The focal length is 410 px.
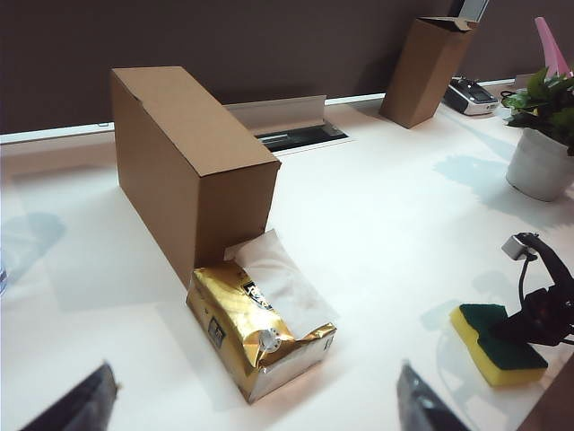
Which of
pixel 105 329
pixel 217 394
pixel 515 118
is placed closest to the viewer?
pixel 217 394

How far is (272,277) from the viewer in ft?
1.436

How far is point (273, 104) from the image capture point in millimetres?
845

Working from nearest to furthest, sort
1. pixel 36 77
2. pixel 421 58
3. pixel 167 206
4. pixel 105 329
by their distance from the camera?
pixel 105 329 → pixel 167 206 → pixel 36 77 → pixel 421 58

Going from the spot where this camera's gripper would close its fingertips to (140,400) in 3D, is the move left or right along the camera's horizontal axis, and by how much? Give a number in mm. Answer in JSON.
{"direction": "left", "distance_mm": 131}

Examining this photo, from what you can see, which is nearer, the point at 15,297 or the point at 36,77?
the point at 15,297

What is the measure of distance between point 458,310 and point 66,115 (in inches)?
25.14

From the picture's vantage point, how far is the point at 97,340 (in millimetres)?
406

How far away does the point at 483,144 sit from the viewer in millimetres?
1071

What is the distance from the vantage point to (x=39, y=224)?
1.662 ft

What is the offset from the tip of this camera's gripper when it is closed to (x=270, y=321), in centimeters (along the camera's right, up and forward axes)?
(-1.4, -6.3, 29.6)

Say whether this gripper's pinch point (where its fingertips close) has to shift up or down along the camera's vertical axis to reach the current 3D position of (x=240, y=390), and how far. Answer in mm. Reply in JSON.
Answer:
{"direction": "down", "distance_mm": 129}

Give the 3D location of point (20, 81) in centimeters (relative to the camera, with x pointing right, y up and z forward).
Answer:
(-38.0, 18.7, 56.4)

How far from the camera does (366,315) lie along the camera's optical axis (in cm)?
51.3

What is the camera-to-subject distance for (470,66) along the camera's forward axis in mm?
1377

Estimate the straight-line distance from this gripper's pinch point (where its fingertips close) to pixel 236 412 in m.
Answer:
0.324

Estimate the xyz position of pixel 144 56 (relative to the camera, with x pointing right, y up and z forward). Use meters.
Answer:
(-0.238, 0.255, 0.649)

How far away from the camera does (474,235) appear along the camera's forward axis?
716 mm

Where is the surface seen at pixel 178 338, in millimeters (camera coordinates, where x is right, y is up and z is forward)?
(-122, -127, 428)

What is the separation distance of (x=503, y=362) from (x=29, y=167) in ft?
2.197

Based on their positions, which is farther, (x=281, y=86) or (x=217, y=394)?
(x=281, y=86)

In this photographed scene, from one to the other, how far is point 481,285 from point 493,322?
0.368 ft

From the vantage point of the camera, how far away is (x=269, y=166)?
0.411 metres

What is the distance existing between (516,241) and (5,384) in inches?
21.30

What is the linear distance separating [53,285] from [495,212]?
75.0cm

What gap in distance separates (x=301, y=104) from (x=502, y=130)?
0.662 meters

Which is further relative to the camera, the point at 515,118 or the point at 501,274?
the point at 515,118
